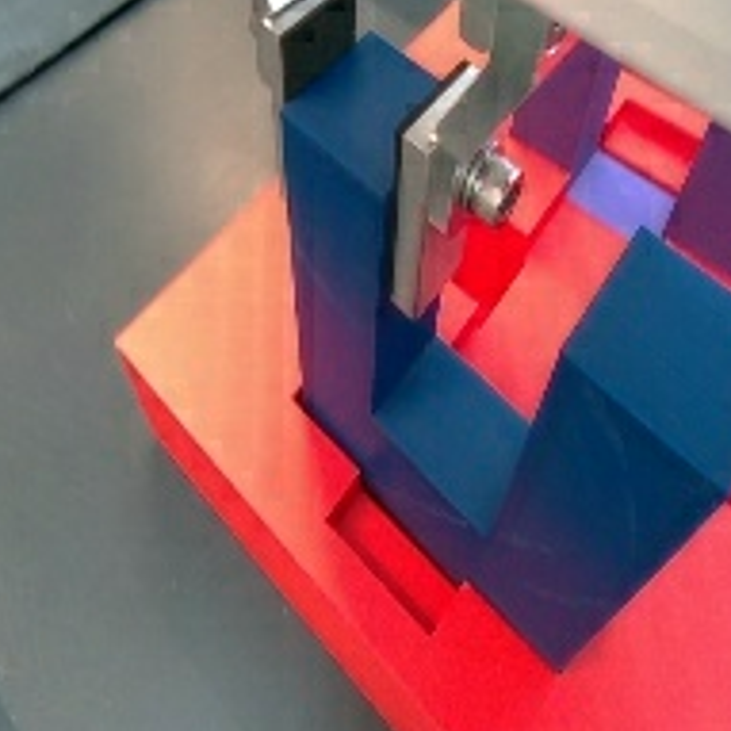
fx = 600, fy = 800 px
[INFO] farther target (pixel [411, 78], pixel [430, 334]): pixel [430, 334]
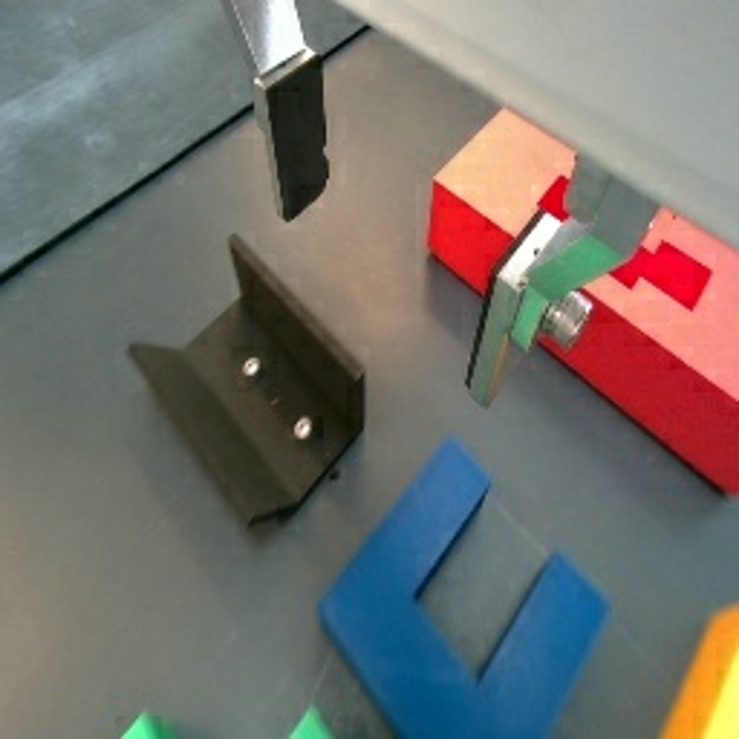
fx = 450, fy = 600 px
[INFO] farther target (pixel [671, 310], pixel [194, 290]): pixel [194, 290]
